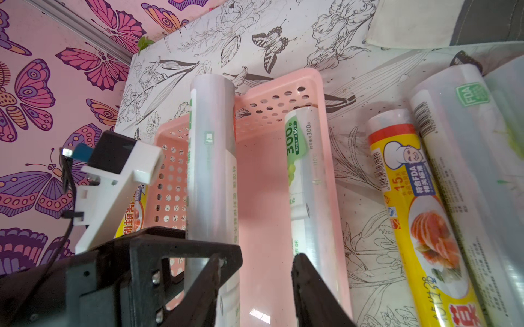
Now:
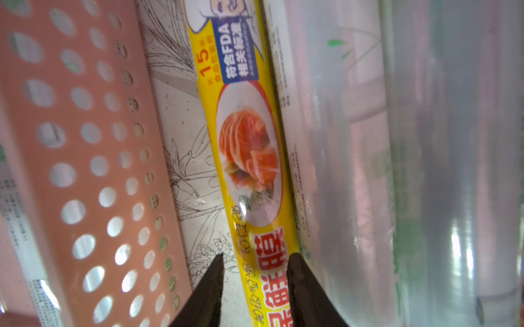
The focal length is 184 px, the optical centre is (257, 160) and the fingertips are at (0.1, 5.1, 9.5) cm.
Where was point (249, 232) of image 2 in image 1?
[444, 301]
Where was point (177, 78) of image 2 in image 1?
[353, 185]
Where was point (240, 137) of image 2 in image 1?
[429, 228]
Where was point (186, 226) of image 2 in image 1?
[354, 294]
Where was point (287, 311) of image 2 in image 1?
out of view
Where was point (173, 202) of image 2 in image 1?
[346, 271]
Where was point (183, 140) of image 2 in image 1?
[355, 224]
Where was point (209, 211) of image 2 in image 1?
[377, 284]
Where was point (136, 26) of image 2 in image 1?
[330, 157]
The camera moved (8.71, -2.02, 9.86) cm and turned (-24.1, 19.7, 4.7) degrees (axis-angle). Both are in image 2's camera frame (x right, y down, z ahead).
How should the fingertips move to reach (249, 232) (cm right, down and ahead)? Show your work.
In image 1: (444, 301)
Lens distortion: small
Corrected for the turn = (444, 301) rotated by (24.1, -19.7, -4.7) degrees = (333, 180)
Shift in x = 333 - 249 = 84 px
Pixels from centre = 333 - 257 = 76 px
Depth = (focal length * move right - pixels from centre * move ahead) / shift = (184 * 8.71 - 76 * 9.86) / 84 = (1602.64 - 749.36) / 84 = 853.28 / 84 = 10.2 cm
Right of the camera ≈ -0.4 cm
Down from the camera ≈ 3.7 cm
Offset = (right, down, depth) - fingertips = (-0.4, 3.7, 10.2) - (0.1, 5.1, 9.5) = (-0.5, -1.4, 0.7) cm
Would the fingertips close on that exact spot? maybe
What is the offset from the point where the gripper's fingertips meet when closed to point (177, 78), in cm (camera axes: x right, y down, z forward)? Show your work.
In image 1: (353, 185)
Lens distortion: small
Corrected for the turn = (353, 185) rotated by (24.1, -19.7, -4.7) degrees = (282, 102)
Shift in x = 282 - 177 = 105 px
Pixels from centre = 282 - 257 = 25 px
Depth = (focal length * move right - pixels from centre * move ahead) / shift = (184 * 8.71 - 25 * 9.86) / 105 = (1602.64 - 246.5) / 105 = 1356.14 / 105 = 12.9 cm
Right of the camera ≈ -5.6 cm
Down from the camera ≈ -5.4 cm
Offset = (right, down, depth) - fingertips = (-5.6, -5.4, 12.9) - (0.1, 5.1, 9.5) = (-5.7, -10.5, 3.4) cm
Would the fingertips close on that exact spot? no
